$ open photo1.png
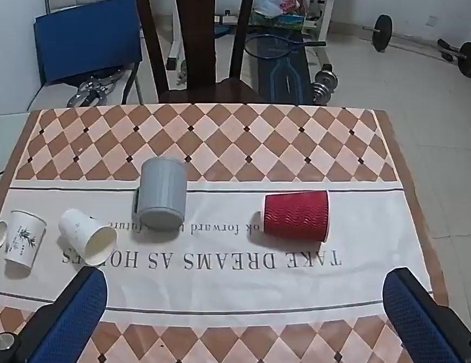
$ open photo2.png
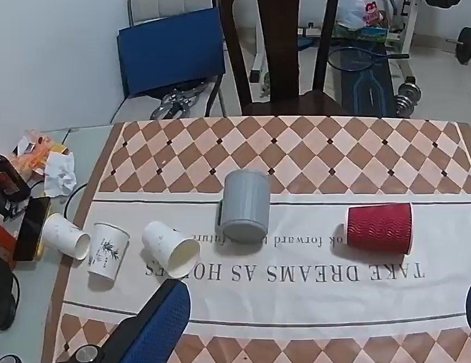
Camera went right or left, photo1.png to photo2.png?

Left

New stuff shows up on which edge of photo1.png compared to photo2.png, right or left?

Right

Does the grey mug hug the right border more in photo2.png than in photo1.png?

Yes

